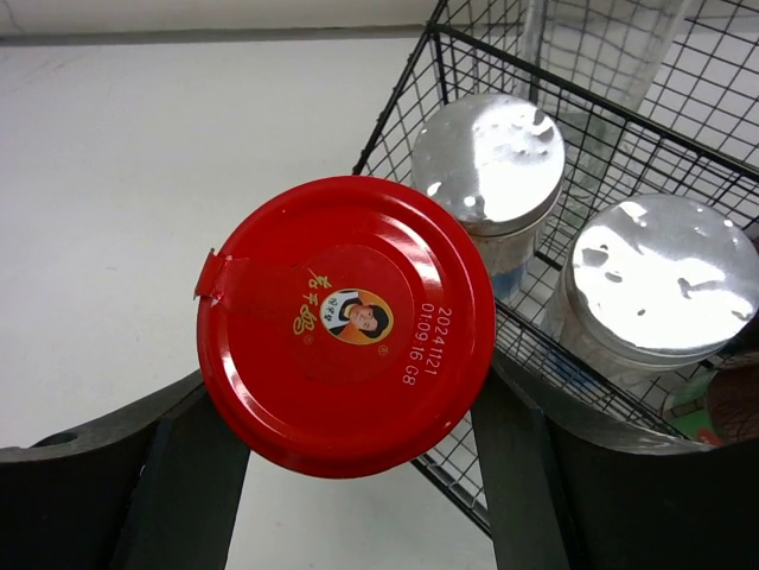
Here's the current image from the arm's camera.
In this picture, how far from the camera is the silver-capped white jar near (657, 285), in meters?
0.147 meters from the camera.
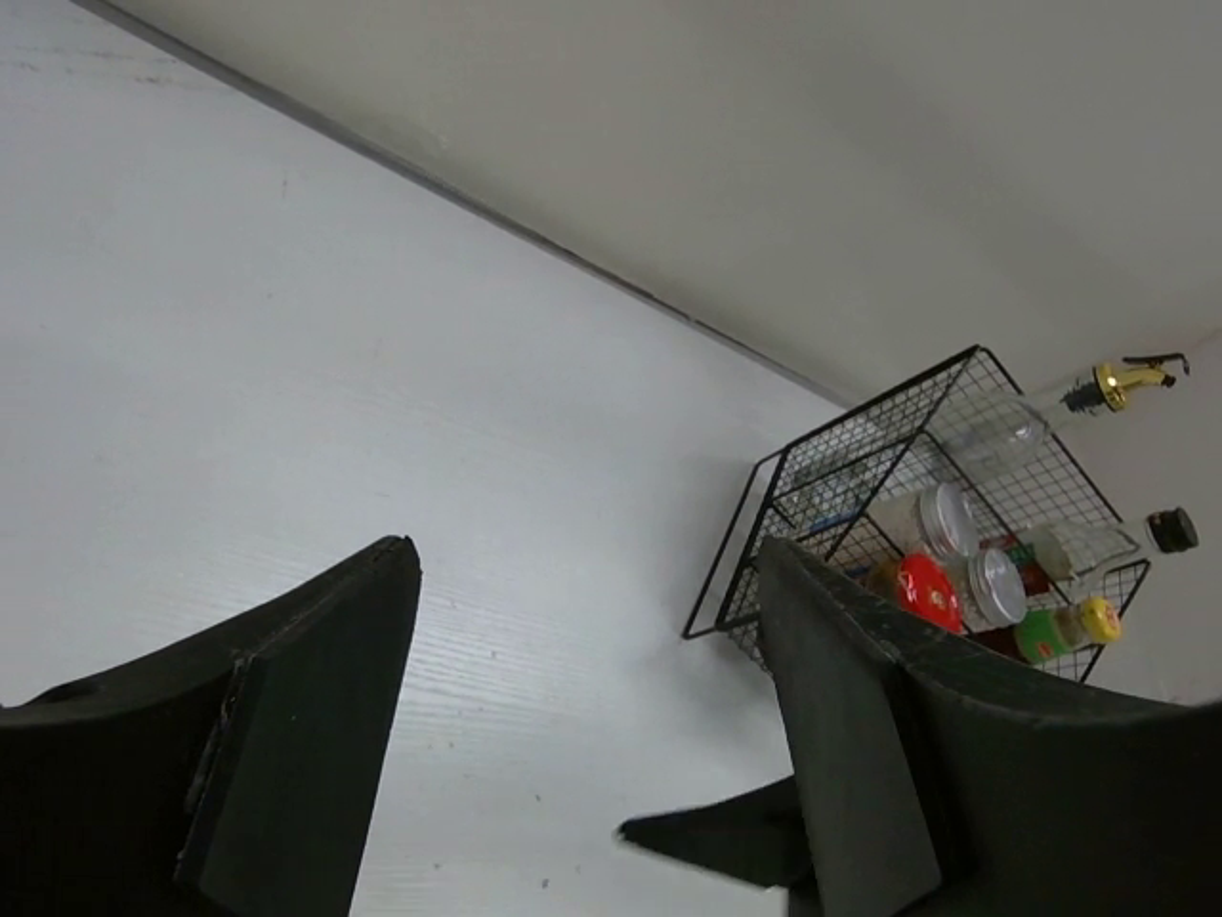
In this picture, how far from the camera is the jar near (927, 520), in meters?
0.517 meters from the camera.
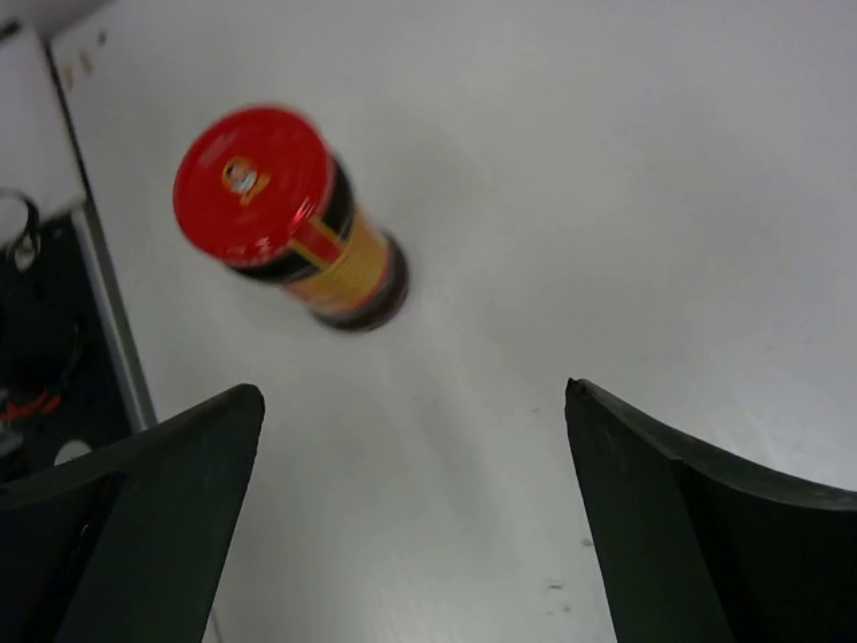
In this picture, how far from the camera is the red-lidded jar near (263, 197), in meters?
0.200 meters from the camera.
